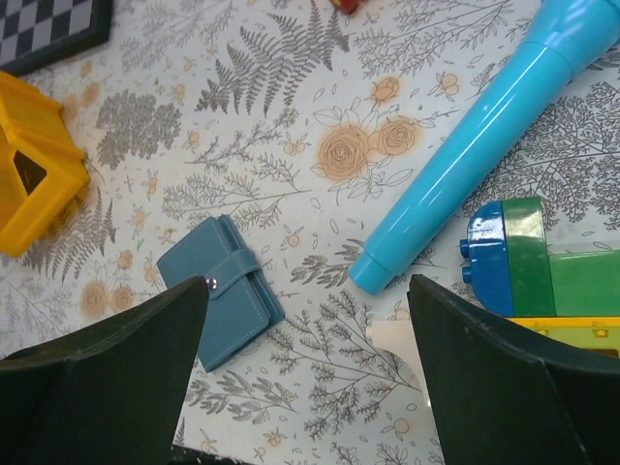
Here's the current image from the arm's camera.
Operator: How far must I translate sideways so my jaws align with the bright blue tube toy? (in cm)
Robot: Looks like 14.1 centimetres to the right.
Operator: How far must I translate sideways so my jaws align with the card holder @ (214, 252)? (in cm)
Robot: Looks like 7.6 centimetres to the left.
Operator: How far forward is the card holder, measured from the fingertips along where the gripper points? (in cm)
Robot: Close to 10.6 centimetres.
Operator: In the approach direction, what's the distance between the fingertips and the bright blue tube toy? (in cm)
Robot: 13.1 centimetres from the fingertips.
